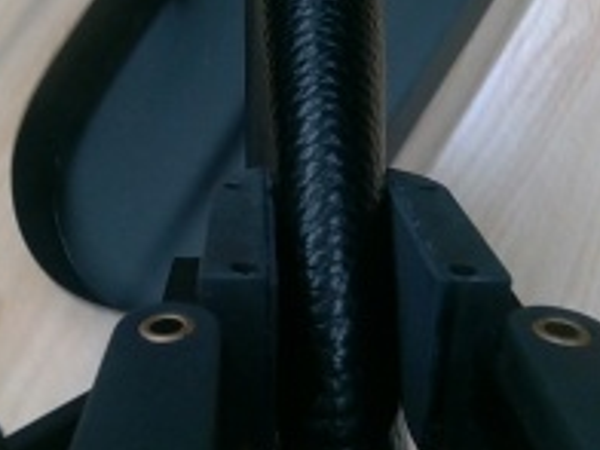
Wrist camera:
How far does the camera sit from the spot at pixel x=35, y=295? approximately 289 millimetres
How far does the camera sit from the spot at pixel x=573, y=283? approximately 230 millimetres
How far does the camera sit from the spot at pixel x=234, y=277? approximately 78 millimetres
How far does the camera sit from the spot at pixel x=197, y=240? approximately 274 millimetres
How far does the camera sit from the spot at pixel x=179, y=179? approximately 286 millimetres
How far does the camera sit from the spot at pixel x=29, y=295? approximately 290 millimetres
